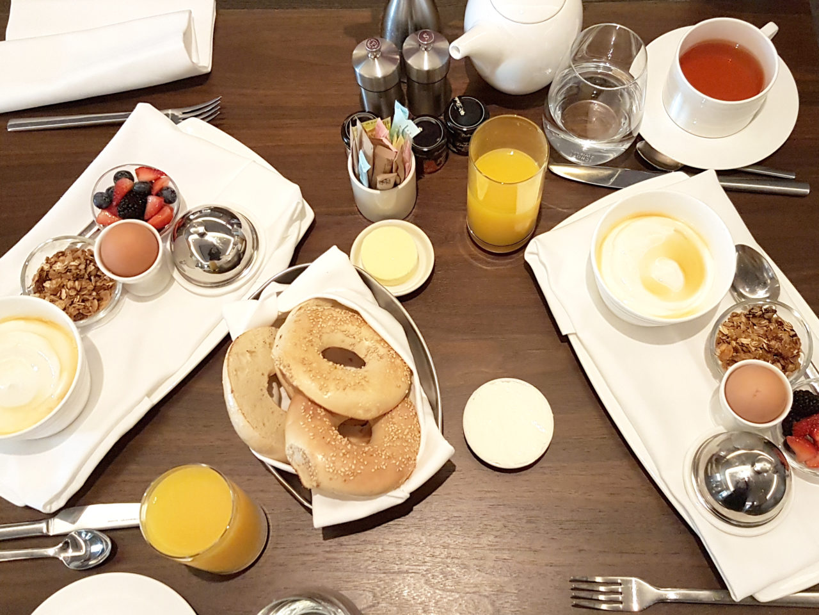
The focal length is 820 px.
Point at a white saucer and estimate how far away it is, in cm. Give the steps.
Position in the image: (720, 148)
Edge pixels: (646, 102), (789, 134)
Size in pixels = √((789 − 646)² + (134 − 102)²) = 147 px
Actual size ≈ 12.5 cm
Distance = focal length × actual size / size in pixels = 820 × 12.5 / 147 = 69.7 cm
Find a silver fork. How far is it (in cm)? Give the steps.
Position in the image: (111, 117)
Edge pixels: (6, 127), (219, 109)
Size in pixels = √((219 − 6)² + (127 − 109)²) = 214 px
Actual size ≈ 19.5 cm
Distance = focal length × actual size / size in pixels = 820 × 19.5 / 214 = 74.7 cm
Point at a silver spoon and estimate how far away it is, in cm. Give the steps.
Position in the image: (676, 166)
Edge pixels: (637, 152), (795, 175)
Size in pixels = √((795 − 637)² + (175 − 152)²) = 160 px
Actual size ≈ 13.6 cm
Distance = focal length × actual size / size in pixels = 820 × 13.6 / 160 = 69.7 cm
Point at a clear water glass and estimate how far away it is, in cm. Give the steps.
Position in the image: (597, 96)
Edge pixels: (576, 161), (620, 25)
Size in pixels = √((620 − 576)² + (161 − 25)²) = 143 px
Actual size ≈ 12.3 cm
Distance = focal length × actual size / size in pixels = 820 × 12.3 / 143 = 70.5 cm
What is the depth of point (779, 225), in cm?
68.6
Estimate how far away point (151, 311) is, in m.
0.67
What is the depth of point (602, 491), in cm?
62.1
